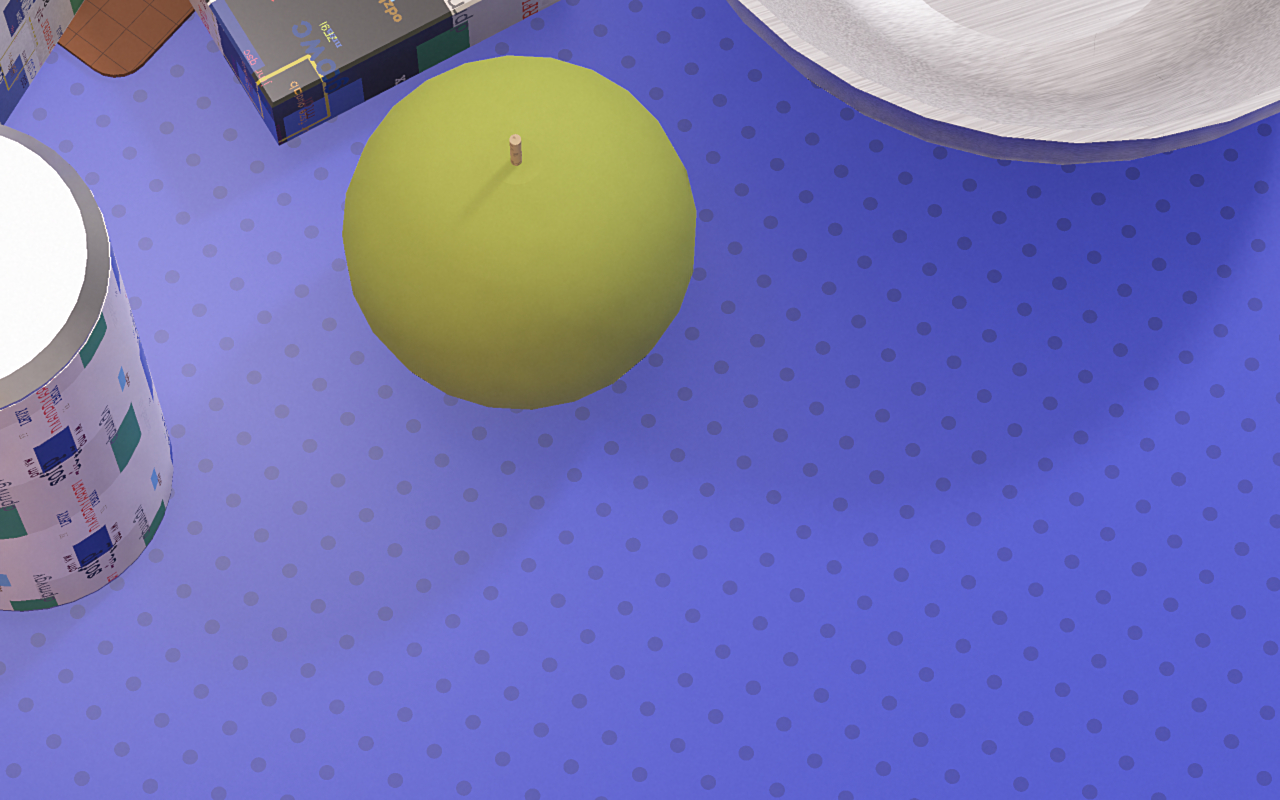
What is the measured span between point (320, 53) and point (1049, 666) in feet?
0.722

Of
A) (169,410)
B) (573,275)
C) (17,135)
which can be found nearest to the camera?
(17,135)

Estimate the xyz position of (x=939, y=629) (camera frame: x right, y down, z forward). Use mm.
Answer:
(67, 52, 806)

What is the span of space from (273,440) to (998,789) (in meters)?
0.183

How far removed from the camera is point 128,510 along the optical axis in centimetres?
78.2

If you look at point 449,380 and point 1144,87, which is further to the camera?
point 1144,87

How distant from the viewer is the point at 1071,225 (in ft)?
2.770

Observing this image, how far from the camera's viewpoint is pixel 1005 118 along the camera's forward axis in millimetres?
837

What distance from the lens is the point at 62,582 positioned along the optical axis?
0.789 m

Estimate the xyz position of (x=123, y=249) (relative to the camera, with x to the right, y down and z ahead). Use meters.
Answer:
(-0.121, -0.035, 0.840)

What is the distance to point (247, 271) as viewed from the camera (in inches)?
32.98

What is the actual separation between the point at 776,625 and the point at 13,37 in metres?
0.223

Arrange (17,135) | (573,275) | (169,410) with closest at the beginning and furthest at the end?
(17,135)
(573,275)
(169,410)

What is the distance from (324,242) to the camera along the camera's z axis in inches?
33.10

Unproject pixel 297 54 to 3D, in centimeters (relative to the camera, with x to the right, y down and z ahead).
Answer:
(-8.0, -8.0, 83.4)

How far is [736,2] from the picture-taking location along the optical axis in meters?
0.795

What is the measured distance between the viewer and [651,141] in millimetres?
784

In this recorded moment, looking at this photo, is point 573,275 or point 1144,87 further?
point 1144,87

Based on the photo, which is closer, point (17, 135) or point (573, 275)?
point (17, 135)

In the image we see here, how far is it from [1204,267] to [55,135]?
0.274 metres

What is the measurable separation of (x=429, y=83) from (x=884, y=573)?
0.495 ft

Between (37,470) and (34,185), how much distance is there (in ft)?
0.198

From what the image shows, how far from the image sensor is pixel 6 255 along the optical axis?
2.313 feet
